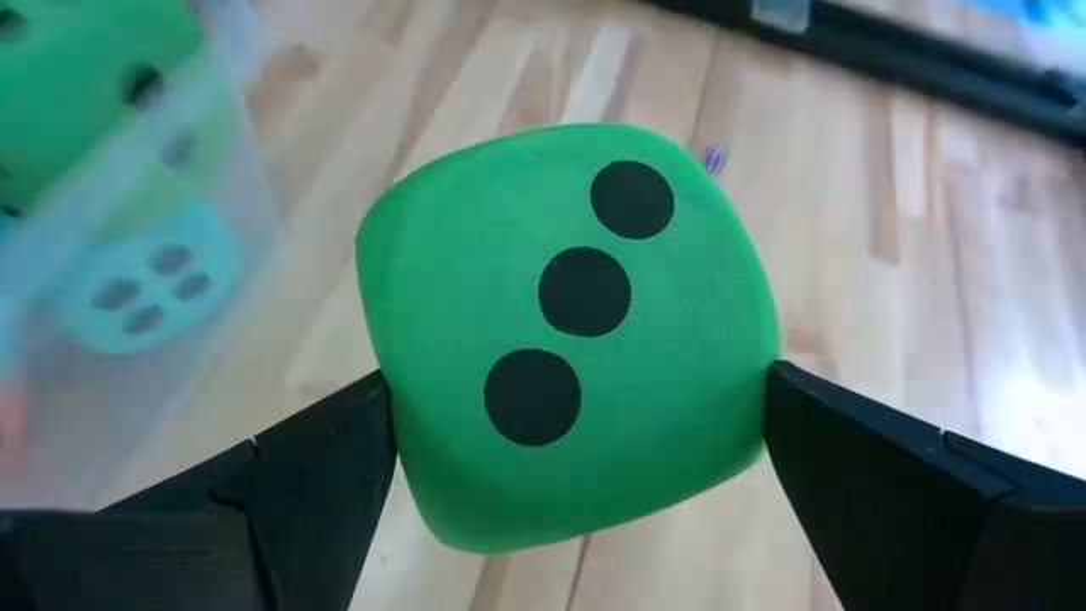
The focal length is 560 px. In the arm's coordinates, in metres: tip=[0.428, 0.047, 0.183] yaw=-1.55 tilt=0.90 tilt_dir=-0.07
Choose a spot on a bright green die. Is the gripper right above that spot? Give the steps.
Bright green die: at (569, 331)
Where the gripper would land: (593, 396)
Offset right in the image: about -0.007 m
Offset up in the image: about 0.007 m
Image right, in the arm's axes = (cos(yaw), sin(yaw)) = (cos(-1.55), sin(-1.55)) = (0.021, -1.000)
Image up, in the arm's axes = (-sin(yaw), cos(yaw)) = (1.000, 0.021)
Move = offset right * image right + offset up * image up = -0.007 * (0.021, -1.000) + 0.007 * (1.000, 0.021) = (0.007, 0.007) m
New position = tip + move = (0.428, 0.047) + (0.007, 0.007) = (0.435, 0.054) m
Distance to move = sqrt(0.007^2 + 0.007^2) = 0.010 m
Lined up (within 0.02 m)? 0.010 < 0.02, so yes
